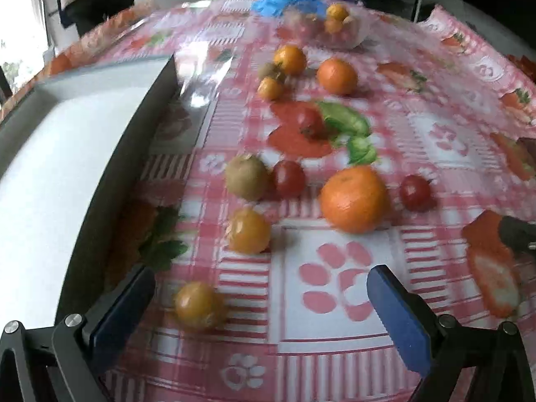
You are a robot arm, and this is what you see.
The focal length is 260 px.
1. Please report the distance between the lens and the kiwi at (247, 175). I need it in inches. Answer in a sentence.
The kiwi at (247, 175) has a depth from the camera of 5.2 inches.
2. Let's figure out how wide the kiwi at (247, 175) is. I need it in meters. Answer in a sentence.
In reality, the kiwi at (247, 175) is 0.025 meters wide.
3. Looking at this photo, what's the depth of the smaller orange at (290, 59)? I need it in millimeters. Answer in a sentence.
The smaller orange at (290, 59) appears at a camera distance of 223 millimeters.
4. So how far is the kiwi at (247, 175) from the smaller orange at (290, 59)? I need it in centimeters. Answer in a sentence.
Measured point to point, the kiwi at (247, 175) and the smaller orange at (290, 59) are 15.5 centimeters apart.
